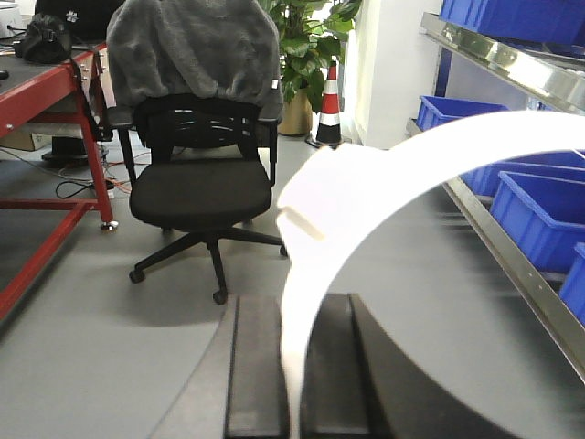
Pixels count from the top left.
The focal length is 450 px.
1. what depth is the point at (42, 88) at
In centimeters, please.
about 156.3 centimeters
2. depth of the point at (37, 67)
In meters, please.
about 1.678 meters
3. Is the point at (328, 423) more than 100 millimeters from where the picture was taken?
no
